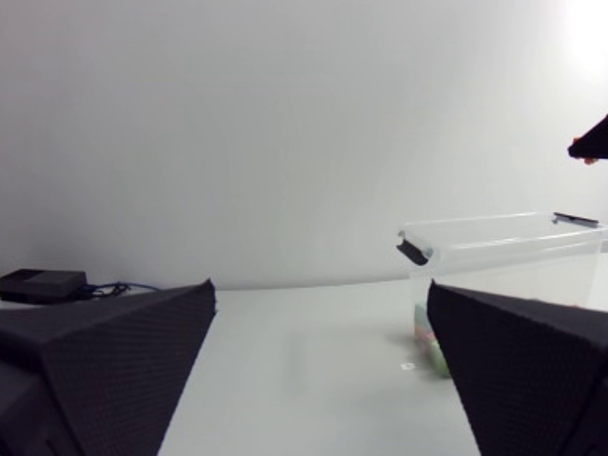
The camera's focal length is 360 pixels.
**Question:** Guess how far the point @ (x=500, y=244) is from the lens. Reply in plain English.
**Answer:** Around 344 mm.

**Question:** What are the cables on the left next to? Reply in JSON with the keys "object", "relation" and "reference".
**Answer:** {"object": "cables", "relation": "next to", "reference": "black box"}

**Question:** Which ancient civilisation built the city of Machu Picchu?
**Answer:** Machu Picchu was built by the Inca civilisation in the fifteenth century.

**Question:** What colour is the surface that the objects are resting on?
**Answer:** White or very pale grey

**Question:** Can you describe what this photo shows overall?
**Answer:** The view looks out between two dark, textured gripper fingers over a mostly bare, pale surface with a plain wall behind it. A clear plastic bin with some colourful contents stands on the right, and a small black box with cables lies on the left. Part of another dark object pokes in at the right edge.

